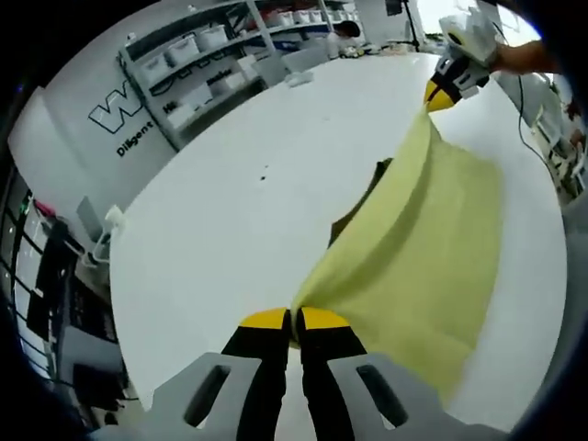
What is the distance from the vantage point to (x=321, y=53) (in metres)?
1.079

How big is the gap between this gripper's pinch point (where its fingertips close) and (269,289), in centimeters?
10.2

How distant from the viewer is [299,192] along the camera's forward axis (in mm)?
297

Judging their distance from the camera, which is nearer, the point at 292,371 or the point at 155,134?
the point at 292,371

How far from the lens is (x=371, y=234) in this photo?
6.89 inches

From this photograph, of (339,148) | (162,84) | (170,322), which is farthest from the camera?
(162,84)

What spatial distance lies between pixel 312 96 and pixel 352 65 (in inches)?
21.44

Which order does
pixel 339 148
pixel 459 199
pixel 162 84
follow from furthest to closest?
1. pixel 162 84
2. pixel 339 148
3. pixel 459 199

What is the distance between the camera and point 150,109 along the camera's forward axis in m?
1.478

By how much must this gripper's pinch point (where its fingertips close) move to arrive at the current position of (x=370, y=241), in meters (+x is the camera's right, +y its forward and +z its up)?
(0.070, 0.047, 0.031)

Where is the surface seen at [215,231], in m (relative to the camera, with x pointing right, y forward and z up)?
(-0.137, 0.306, -0.019)

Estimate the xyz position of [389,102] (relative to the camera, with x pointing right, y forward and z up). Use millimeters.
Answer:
(244, 410, 313)

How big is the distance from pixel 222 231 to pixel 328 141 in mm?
258

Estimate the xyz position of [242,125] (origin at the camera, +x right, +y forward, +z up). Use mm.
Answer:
(-186, 581, 316)

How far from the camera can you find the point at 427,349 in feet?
0.360

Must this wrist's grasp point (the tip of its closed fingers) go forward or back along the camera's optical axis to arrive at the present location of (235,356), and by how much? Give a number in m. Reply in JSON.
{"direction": "back", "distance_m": 0.065}

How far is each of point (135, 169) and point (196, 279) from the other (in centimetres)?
230.3

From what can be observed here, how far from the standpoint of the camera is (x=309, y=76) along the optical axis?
72.1cm

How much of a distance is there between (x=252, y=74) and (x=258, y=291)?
2.370 meters

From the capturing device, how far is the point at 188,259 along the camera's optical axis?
287 millimetres

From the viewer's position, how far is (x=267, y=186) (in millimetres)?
330

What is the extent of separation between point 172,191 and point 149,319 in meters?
0.358

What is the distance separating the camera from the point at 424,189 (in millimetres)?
208

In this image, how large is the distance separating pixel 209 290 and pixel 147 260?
0.737 feet

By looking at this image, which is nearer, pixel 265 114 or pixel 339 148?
pixel 339 148

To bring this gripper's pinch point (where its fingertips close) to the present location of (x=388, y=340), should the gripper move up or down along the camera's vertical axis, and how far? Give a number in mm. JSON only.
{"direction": "down", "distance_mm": 51}
